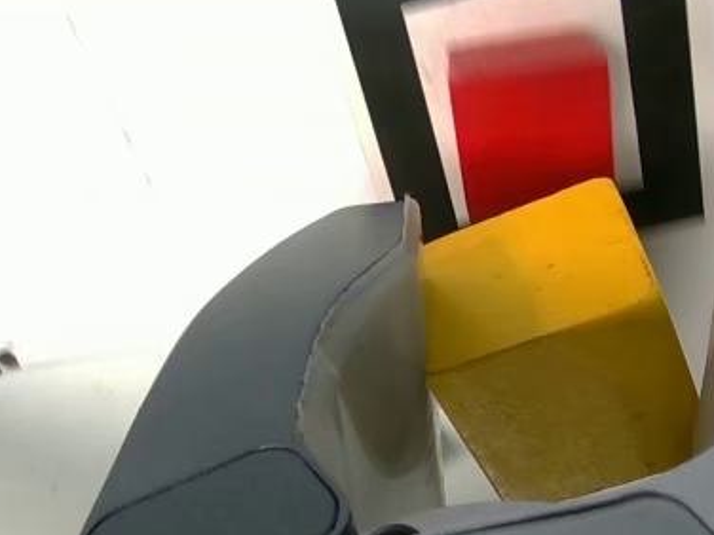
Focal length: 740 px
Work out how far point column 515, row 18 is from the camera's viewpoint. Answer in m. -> around 0.213 meters
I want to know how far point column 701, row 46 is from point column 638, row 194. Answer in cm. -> around 4.9 centimeters
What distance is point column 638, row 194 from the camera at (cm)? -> around 23.4 centimeters
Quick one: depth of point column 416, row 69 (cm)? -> around 22.4 centimeters
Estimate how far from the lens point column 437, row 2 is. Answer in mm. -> around 214 millimeters
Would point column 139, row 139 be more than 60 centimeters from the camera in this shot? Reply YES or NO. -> NO
